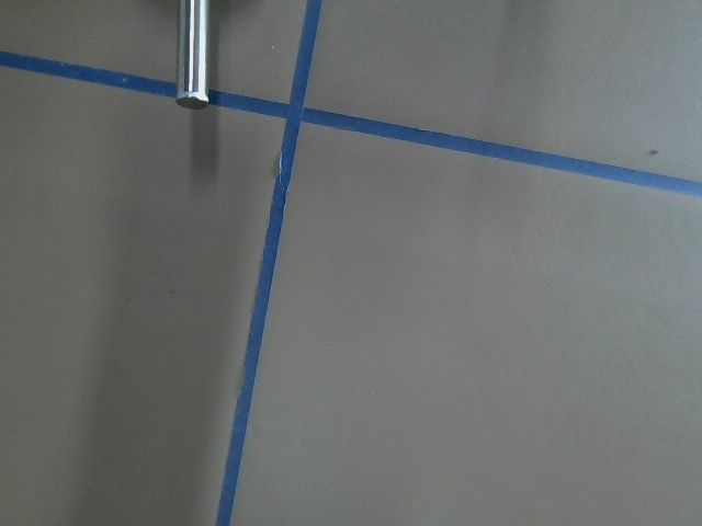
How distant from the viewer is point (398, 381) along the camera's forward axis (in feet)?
1.199

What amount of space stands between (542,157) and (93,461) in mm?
385

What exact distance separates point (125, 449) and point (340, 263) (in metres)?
0.201

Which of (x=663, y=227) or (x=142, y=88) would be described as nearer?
(x=142, y=88)

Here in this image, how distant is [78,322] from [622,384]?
0.394 meters

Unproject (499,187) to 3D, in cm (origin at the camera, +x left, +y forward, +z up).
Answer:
(-10.5, 36.3, 5.3)

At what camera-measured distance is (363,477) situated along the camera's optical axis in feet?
1.203

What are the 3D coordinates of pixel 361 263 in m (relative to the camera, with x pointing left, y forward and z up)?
(-0.006, 0.361, -0.002)

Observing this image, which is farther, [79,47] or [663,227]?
[663,227]

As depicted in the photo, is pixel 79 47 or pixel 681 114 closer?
pixel 79 47

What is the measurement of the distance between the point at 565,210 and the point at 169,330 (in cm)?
29.5

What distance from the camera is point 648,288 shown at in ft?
1.221

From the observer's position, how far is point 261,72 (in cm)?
35.2

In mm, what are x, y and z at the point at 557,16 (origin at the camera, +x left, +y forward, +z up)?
(-146, 360, 174)

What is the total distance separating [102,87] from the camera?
347 millimetres

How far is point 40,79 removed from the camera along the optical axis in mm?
345

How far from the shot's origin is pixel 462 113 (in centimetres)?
36.0

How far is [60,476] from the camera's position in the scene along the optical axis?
0.357m

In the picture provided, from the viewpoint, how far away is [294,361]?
1.186ft

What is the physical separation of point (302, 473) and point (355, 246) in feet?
0.553

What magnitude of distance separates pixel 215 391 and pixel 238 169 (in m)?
0.158
